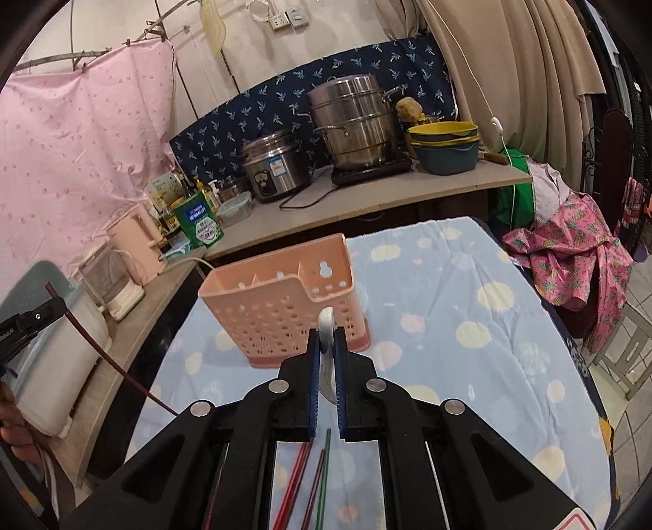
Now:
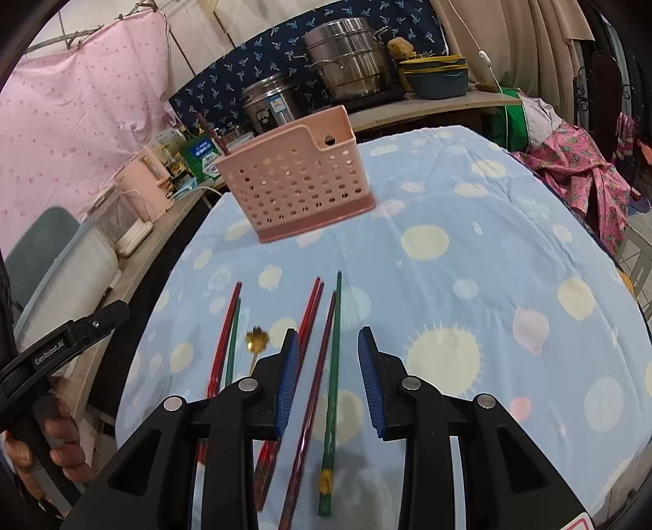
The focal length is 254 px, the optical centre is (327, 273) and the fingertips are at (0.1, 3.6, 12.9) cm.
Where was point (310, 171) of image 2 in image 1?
[302, 318]
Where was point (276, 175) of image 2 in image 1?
[265, 319]
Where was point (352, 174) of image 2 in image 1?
[348, 321]
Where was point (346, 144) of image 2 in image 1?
[342, 294]
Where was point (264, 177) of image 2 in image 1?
[252, 318]
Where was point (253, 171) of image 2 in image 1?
[241, 312]
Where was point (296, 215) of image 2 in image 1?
[286, 352]
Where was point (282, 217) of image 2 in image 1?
[272, 352]
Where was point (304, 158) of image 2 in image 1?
[296, 307]
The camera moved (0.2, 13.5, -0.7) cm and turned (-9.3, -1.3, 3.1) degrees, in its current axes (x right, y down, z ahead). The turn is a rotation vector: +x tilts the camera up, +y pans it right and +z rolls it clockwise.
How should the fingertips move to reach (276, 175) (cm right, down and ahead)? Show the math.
Same point in image 1: (265, 319)
Lens distortion: too large to triangulate
Estimated depth ≈ 30.3 cm
Right of the camera ≈ -6.6 cm
Down from the camera ≈ -12.6 cm
From the fingertips = (right, down, depth) - fingertips = (-6.6, -12.6, 30.3) - (0.1, 3.6, 12.9) = (-6.7, -16.2, 17.4) cm
Between the fingers? no
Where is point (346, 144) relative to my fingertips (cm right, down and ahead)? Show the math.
Same point in image 1: (342, 294)
Lens distortion: too large to triangulate
Estimated depth ≈ 28.0 cm
Right of the camera ≈ 2.3 cm
Down from the camera ≈ -15.9 cm
From the fingertips = (right, down, depth) - fingertips = (2.3, -15.9, 28.0) - (0.1, 3.6, 12.9) = (2.2, -19.5, 15.1) cm
Between the fingers? no
